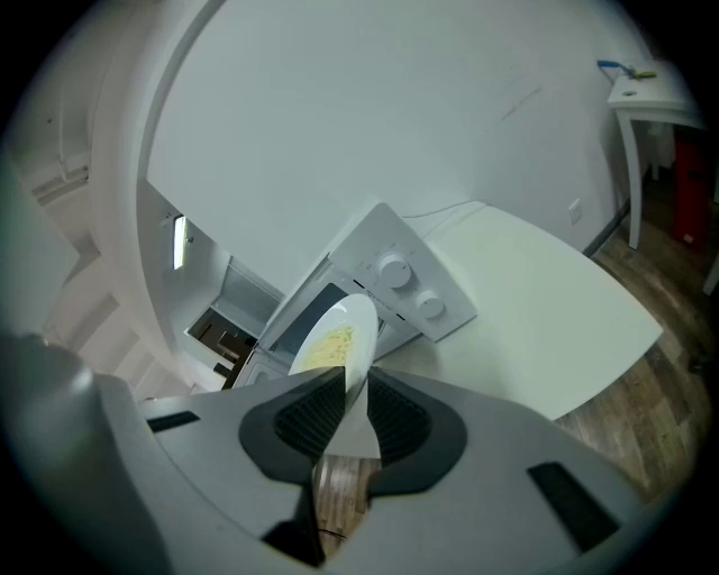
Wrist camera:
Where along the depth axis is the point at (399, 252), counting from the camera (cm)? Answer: The depth is 20.4 cm.
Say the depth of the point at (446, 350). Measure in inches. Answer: Somewhere near 11.4 in.
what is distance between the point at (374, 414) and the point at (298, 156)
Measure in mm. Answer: Close to 686 mm.
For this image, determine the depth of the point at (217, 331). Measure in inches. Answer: About 139.8 in.
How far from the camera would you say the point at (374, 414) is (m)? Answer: Approximately 0.096 m.
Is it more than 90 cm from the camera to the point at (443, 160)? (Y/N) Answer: N
